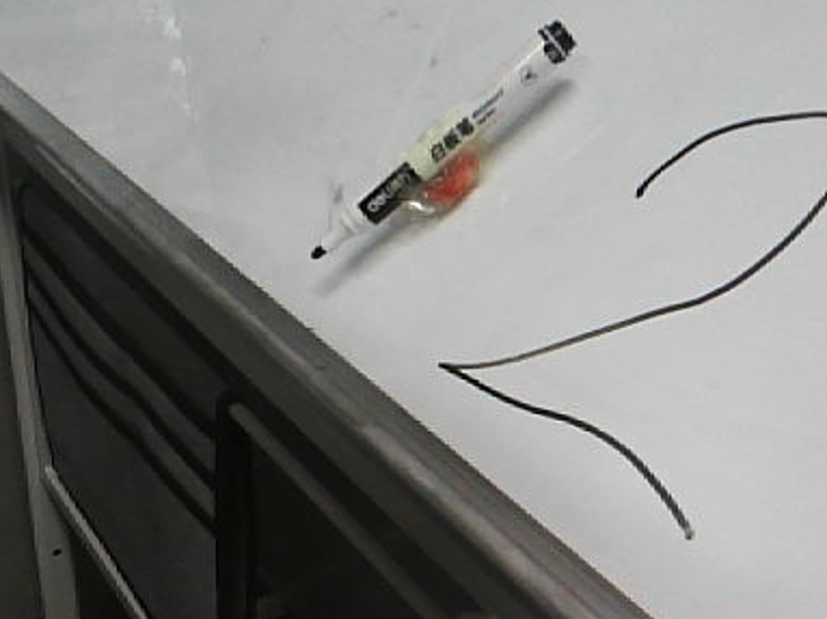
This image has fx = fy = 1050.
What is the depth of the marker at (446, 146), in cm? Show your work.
Physical size ≈ 14.3 cm
Edge pixels: (321, 258), (571, 35)
Size in the image = sqrt((571 - 321)^2 + (258 - 35)^2) = 335 px
Distance = focal length * physical size / size in the image = 1050 * 14.3 / 335 = 44.8 cm
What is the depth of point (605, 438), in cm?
35.2
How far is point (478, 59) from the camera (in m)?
0.470
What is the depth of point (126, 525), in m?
0.896
